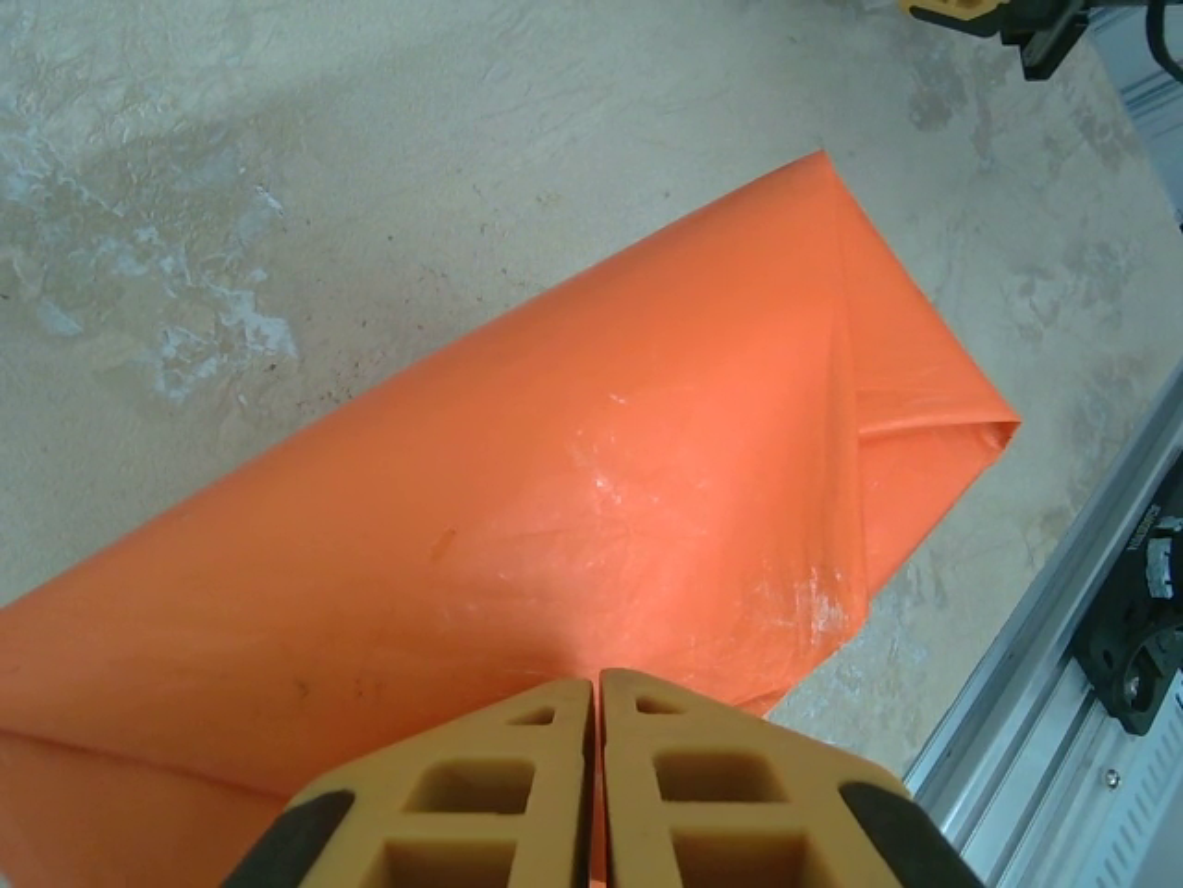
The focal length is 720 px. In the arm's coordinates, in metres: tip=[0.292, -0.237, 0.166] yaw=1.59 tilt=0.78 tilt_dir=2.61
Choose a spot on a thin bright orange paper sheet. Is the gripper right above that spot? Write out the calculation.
Thin bright orange paper sheet: at (668, 472)
Where the gripper would land: (368, 626)
Error right in the picture ~ 0.012 m
Error up in the picture ~ 0.031 m
Picture right, in the arm's axes = (cos(yaw), sin(yaw)) = (cos(1.59), sin(1.59)) = (-0.019, 1.000)
Picture up, in the arm's axes = (-sin(yaw), cos(yaw)) = (-1.000, -0.019)
Move = error right * picture right + error up * picture up = 0.012 * (-0.019, 1.000) + 0.031 * (-1.000, -0.019) = (-0.031, 0.011) m
Goal = tip + move = (0.292, -0.237) + (-0.031, 0.011) = (0.261, -0.226) m
Length of the move = sqrt((-0.031)**2 + 0.011**2) = 0.033 m
Lined up (within 0.02 m)? 0.033 >= 0.02, so no
